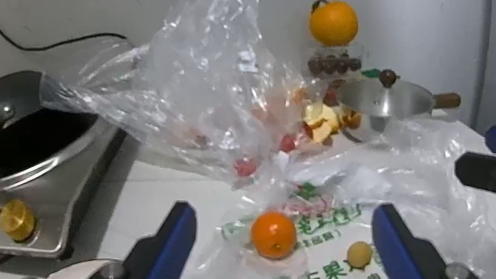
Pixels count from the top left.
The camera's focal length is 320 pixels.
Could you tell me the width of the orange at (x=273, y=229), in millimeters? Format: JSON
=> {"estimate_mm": 43}
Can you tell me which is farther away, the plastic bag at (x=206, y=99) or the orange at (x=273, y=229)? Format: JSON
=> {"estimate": "plastic bag"}
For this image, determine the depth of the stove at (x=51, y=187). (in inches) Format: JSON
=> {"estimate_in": 11}
